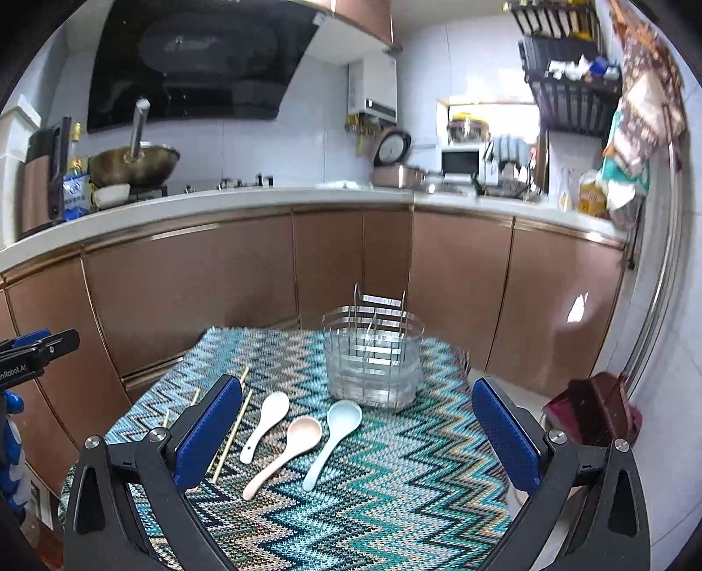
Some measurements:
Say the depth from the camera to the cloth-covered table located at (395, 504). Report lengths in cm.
24.2 cm

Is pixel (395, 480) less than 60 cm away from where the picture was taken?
Yes

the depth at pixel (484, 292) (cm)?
99.0 cm

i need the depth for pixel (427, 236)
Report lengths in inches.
43.6 in

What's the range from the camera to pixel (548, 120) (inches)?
33.2 in

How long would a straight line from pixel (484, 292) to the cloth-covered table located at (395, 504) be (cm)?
91.6 cm

